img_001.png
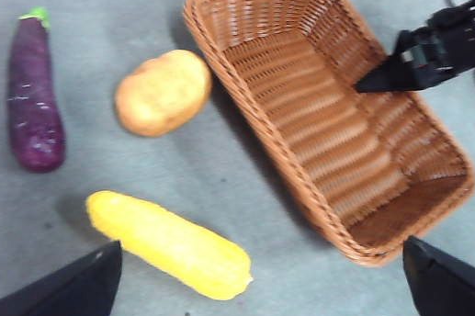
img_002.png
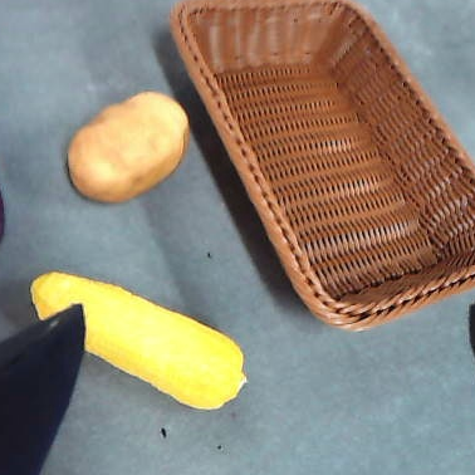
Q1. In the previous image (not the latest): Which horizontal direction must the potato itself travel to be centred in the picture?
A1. right

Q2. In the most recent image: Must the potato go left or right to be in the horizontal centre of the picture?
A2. right

